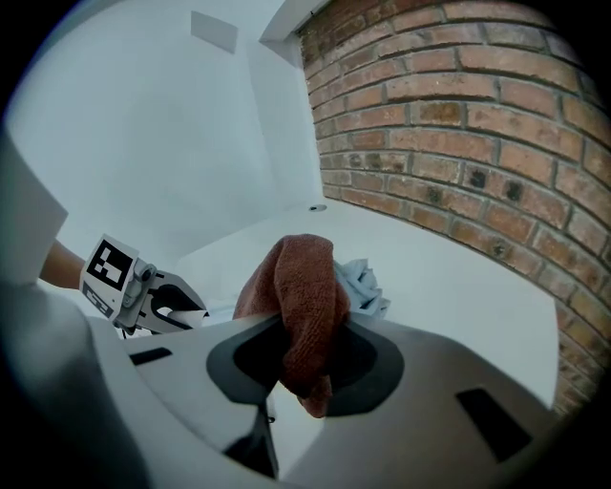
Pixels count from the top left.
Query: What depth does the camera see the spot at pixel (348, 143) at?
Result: approx. 405 millimeters
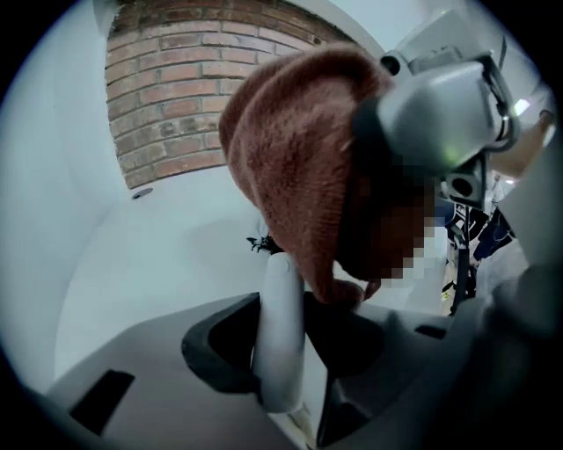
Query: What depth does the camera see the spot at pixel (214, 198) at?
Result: approx. 258 millimeters
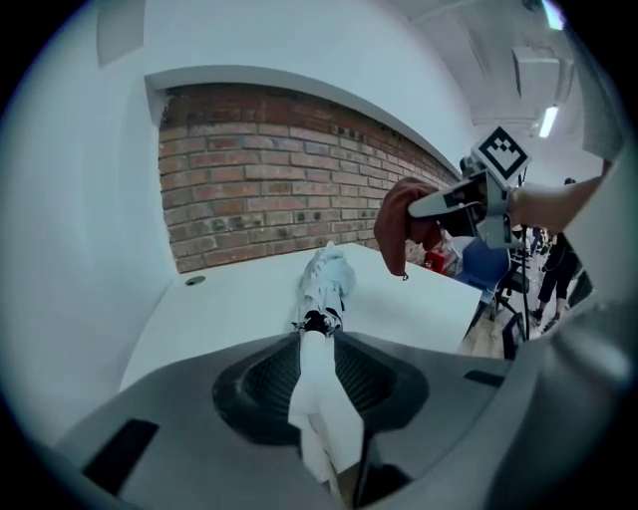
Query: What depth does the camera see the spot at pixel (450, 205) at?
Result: approx. 166 millimeters
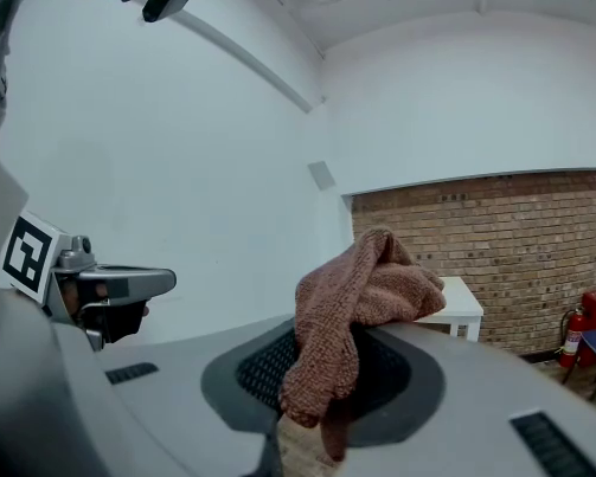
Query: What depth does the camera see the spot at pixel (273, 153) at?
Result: approx. 1095 millimeters
